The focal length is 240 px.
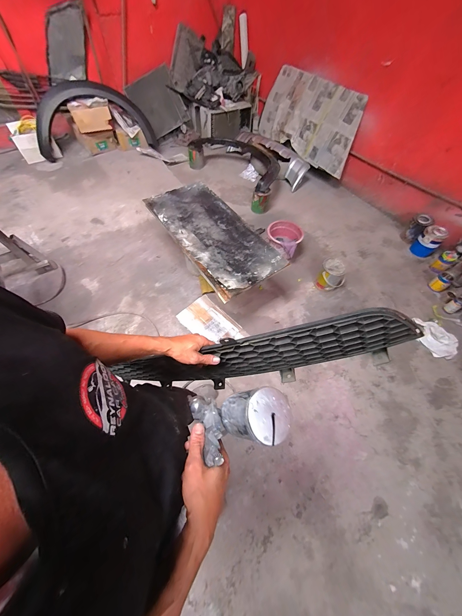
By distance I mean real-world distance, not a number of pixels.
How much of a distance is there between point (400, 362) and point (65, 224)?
8.732 feet

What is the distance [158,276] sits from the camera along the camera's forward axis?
1.740 meters

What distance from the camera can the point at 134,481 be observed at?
255 millimetres

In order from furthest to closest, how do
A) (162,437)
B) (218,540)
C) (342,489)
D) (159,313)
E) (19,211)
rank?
(19,211)
(159,313)
(342,489)
(218,540)
(162,437)

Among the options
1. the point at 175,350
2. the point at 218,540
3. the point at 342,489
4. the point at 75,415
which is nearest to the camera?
the point at 75,415

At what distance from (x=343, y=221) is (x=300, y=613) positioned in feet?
8.086

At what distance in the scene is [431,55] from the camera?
1.723 metres

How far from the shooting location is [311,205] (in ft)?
7.354

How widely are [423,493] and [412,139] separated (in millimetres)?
2423

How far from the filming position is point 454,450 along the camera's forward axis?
1228mm

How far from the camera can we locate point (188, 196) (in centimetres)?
165.9

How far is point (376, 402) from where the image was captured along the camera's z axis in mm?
1338

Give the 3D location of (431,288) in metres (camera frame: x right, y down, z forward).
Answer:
(1.505, -0.149, 1.765)

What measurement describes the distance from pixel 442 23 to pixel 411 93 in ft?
1.193

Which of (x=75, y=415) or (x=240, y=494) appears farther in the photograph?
(x=240, y=494)

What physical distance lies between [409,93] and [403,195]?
74.1 centimetres

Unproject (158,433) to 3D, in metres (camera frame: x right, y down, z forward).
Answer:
(-0.107, 0.185, 0.345)

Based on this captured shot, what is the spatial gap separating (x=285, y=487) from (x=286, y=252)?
143.3 cm

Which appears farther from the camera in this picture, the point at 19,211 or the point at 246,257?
the point at 19,211

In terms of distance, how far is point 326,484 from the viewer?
114.1cm

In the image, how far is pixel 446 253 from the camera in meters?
1.807

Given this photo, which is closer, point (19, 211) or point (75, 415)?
point (75, 415)

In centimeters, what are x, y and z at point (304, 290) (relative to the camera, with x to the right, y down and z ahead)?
(55.4, -13.5, 178.0)
